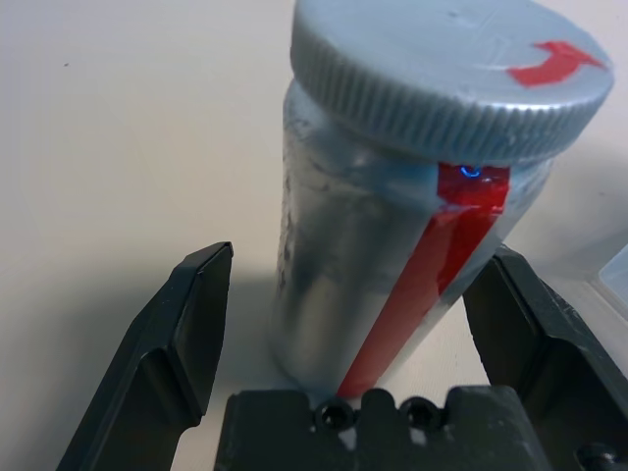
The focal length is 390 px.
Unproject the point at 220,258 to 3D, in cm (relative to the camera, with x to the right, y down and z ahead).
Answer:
(-2.7, 0.6, 11.0)

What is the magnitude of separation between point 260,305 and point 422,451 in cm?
10.5

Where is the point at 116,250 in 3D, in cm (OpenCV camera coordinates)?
(-7.9, 0.5, 15.5)

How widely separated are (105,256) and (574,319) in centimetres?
15.4

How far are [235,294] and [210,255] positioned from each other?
5.1 cm

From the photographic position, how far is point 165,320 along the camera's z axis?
8.2 cm

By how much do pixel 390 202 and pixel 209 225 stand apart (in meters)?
0.122

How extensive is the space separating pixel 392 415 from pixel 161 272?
0.386 feet

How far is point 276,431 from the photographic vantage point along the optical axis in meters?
0.060

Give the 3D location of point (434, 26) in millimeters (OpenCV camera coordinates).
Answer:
(20, -36, 65)

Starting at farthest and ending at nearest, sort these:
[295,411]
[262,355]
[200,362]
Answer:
[262,355], [200,362], [295,411]

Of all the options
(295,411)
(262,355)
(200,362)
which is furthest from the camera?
(262,355)

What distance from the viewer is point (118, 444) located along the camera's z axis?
6.6 cm

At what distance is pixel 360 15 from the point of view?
0.064 meters

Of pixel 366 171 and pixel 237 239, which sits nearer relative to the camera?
pixel 366 171

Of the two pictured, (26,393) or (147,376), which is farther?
(26,393)

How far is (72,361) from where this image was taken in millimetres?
126

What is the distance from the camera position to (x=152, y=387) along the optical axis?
0.078 metres

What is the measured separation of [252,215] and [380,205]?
12.1 centimetres

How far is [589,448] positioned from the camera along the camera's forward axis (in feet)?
0.209

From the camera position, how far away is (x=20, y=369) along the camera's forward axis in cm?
12.3

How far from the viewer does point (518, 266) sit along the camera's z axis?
9.5 cm

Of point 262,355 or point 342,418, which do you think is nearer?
point 342,418
